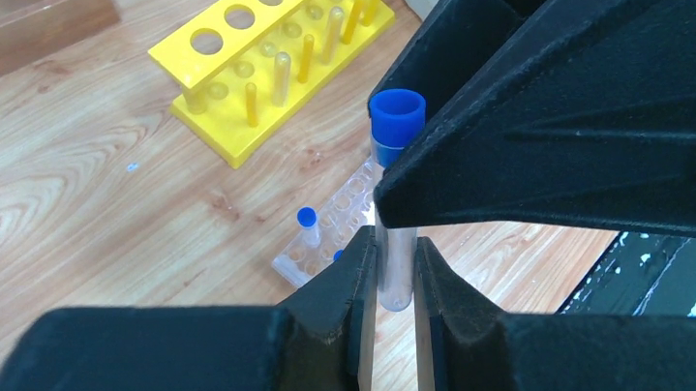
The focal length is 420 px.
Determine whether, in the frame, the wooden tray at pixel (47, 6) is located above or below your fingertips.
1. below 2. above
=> 2. above
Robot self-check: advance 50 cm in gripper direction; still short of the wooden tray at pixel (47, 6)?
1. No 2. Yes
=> 1. No
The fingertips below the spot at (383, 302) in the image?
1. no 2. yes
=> 1. no
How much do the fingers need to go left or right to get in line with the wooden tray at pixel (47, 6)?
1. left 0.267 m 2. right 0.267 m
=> 1. left 0.267 m
